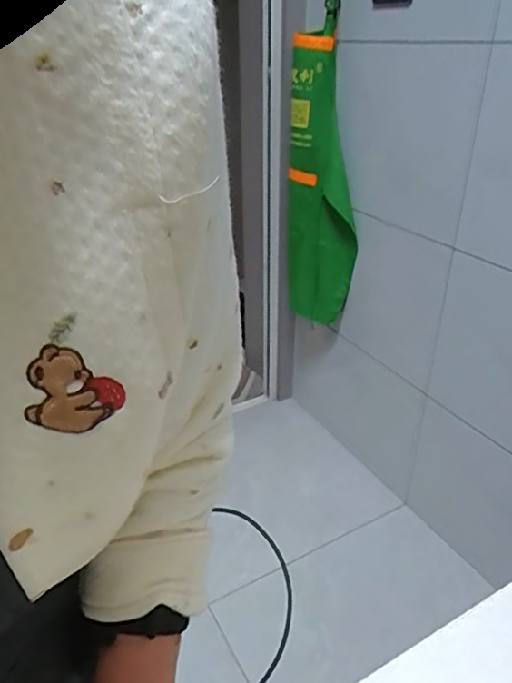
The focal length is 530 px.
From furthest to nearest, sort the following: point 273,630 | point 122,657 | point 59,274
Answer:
1. point 273,630
2. point 122,657
3. point 59,274

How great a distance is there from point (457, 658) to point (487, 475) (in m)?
0.934

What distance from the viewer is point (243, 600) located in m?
1.268

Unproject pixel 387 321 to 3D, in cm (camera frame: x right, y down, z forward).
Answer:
(35.9, -5.3, 146.0)

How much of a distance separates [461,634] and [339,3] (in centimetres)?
127.4

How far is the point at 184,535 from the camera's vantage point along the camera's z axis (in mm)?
363

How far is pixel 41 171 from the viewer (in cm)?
17.8

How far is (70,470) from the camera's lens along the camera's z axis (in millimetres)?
209

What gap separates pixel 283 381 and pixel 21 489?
1812 mm

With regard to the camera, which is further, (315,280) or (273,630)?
(315,280)

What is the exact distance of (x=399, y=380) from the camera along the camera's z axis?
1456 mm

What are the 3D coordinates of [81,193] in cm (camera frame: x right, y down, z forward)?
(-6.0, -5.1, 18.4)

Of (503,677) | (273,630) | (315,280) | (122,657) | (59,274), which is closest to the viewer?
(59,274)

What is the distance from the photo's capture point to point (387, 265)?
1.397 meters

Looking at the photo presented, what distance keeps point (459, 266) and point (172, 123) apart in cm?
110.5

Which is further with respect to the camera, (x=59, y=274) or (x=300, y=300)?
(x=300, y=300)

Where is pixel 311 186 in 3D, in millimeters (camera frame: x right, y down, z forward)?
(150, -416, 1434)

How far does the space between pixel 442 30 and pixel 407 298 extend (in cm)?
59.3

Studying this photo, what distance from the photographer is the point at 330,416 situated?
71.58 inches

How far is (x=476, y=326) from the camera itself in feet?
3.994

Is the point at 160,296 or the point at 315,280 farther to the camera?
the point at 315,280

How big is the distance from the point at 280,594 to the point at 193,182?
1262 mm

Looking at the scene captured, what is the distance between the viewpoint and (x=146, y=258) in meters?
0.197
